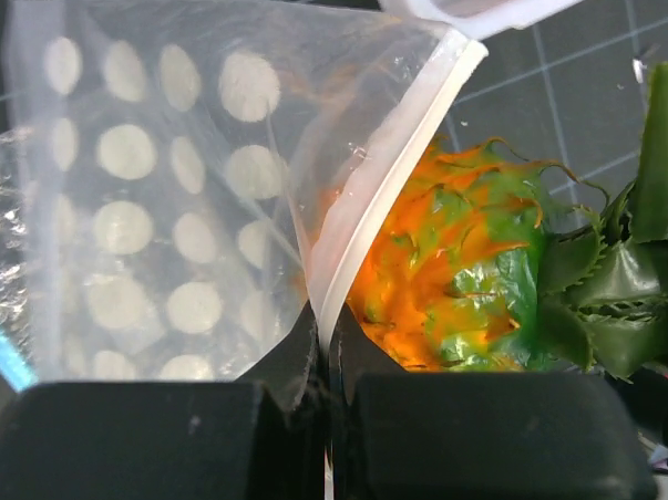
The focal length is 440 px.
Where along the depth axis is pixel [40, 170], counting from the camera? 28.9cm
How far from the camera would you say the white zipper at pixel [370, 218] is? 11.9cm
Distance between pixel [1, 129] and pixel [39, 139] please 2.1cm
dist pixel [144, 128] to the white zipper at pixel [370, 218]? 23.9cm
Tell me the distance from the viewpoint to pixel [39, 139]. 28.7cm
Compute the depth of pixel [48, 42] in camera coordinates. 28.1cm
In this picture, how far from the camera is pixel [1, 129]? 28.1cm
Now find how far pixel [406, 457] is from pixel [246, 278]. 28.0cm
